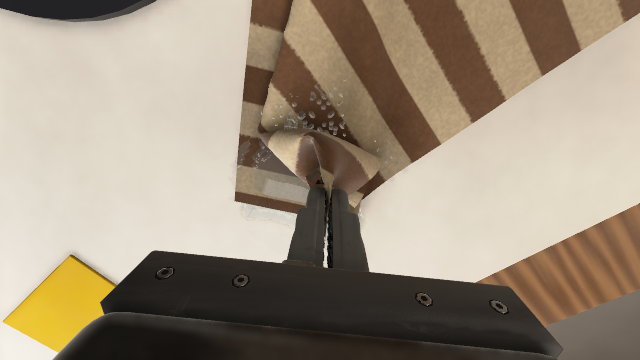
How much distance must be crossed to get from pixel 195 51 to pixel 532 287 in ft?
1.223

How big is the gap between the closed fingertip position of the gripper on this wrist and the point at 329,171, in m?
0.028

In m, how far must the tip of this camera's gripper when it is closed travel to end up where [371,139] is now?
0.059

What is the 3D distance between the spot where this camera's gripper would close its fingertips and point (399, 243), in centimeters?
10.3

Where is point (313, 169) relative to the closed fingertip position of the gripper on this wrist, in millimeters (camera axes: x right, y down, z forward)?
(-9, -22, 17)

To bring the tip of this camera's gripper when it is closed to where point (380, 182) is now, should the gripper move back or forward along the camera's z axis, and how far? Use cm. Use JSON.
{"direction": "forward", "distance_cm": 3.6}

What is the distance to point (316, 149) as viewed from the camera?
0.479 feet

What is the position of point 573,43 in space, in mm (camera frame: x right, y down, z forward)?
(164, -88, 158)

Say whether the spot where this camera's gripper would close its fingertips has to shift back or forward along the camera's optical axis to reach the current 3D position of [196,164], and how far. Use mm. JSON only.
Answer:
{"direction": "forward", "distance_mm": 39}

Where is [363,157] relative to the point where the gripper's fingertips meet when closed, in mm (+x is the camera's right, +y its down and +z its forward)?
(25, -30, 7)

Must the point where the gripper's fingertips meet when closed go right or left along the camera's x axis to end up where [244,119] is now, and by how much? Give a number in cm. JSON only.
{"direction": "left", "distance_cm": 6.2}

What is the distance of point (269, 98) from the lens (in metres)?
0.173

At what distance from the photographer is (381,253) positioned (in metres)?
0.232

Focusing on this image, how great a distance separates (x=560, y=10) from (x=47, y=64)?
13.61 inches

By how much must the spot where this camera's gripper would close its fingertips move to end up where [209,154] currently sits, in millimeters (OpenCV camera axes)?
(-94, -35, 35)

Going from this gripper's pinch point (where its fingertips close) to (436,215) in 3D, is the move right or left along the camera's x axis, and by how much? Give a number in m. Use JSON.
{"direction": "right", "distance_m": 0.097}

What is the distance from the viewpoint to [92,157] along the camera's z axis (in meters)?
0.203

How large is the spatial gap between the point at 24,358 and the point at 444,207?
543 mm

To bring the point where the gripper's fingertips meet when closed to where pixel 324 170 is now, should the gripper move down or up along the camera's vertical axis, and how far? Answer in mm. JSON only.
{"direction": "up", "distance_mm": 20}

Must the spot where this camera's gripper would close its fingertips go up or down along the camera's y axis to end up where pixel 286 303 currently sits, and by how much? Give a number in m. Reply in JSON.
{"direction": "down", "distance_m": 0.017}
